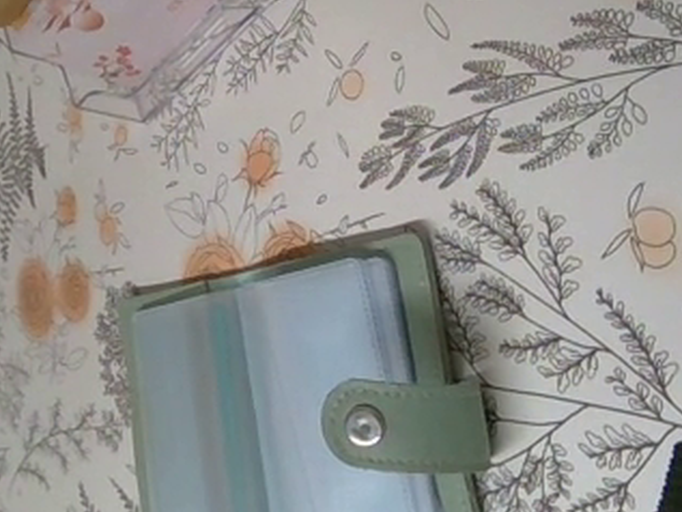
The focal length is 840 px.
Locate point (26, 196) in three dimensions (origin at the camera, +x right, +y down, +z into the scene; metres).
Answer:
(-0.159, -0.030, 0.412)

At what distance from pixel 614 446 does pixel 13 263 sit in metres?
0.32

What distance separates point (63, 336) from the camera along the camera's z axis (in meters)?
0.39

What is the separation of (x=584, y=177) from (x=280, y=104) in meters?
0.11

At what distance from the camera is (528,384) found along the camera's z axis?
0.22 meters

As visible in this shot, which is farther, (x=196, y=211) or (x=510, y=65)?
(x=196, y=211)

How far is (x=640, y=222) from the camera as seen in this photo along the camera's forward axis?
0.20 meters

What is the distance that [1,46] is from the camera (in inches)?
16.75

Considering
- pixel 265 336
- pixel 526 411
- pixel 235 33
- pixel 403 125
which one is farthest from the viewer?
pixel 235 33

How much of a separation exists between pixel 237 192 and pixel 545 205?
0.392 feet

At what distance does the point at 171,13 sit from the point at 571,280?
17.2 centimetres

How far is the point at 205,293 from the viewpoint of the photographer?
307mm

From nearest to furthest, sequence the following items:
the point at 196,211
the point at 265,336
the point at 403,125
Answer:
the point at 403,125
the point at 265,336
the point at 196,211

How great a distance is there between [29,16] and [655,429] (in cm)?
23.4

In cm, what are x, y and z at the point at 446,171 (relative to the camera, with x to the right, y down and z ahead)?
(2.8, -2.4, 23.4)

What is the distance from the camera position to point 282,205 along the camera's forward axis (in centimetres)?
28.0

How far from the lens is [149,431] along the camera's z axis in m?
0.33

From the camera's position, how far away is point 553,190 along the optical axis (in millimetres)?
212

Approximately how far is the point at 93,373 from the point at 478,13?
239 mm

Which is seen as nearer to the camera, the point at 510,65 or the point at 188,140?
the point at 510,65

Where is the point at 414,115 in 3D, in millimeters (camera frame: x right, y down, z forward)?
(20, -40, 240)

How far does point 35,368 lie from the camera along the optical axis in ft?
1.35

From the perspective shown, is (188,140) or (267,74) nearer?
(267,74)
